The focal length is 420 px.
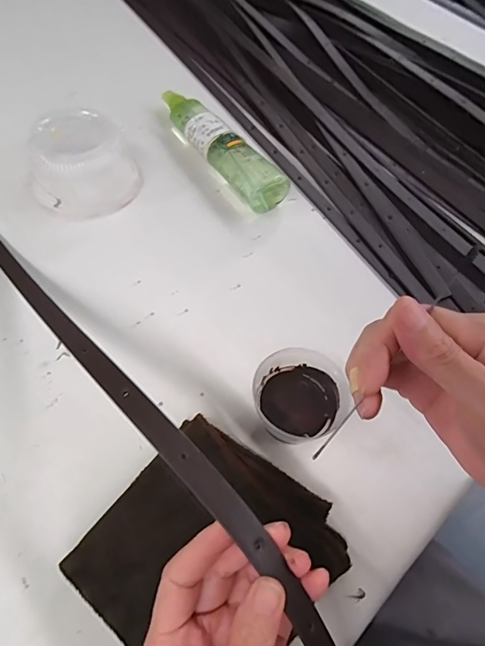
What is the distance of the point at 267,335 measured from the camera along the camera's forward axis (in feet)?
1.193

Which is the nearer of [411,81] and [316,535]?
[316,535]

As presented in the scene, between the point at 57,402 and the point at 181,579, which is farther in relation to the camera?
the point at 57,402

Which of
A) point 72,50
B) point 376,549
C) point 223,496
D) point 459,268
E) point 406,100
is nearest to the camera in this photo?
point 223,496

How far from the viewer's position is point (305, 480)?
11.81 inches

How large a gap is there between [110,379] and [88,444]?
94 mm

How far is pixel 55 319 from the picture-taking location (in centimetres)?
30.3

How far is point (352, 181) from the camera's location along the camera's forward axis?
470 mm

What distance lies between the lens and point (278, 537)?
0.206 m

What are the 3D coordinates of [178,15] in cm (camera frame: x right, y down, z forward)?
(-9.7, -46.7, 63.9)

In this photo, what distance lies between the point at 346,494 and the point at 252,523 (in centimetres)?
11.6

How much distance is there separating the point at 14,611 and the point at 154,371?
0.564 feet

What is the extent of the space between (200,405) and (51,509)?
0.398ft

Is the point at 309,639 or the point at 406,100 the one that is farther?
the point at 406,100

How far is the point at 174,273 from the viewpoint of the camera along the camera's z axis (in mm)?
394

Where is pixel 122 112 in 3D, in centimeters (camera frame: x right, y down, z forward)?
(-14.9, -26.2, 52.3)

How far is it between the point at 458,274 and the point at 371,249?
0.085 meters

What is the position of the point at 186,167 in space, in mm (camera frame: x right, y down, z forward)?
(-64, -177, 481)

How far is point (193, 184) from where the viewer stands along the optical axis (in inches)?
18.40

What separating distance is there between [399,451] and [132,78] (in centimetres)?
56.0

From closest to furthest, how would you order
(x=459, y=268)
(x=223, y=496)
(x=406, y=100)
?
(x=223, y=496)
(x=459, y=268)
(x=406, y=100)

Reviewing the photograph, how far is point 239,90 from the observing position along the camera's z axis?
0.557 meters

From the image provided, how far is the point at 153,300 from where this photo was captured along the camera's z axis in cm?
37.7
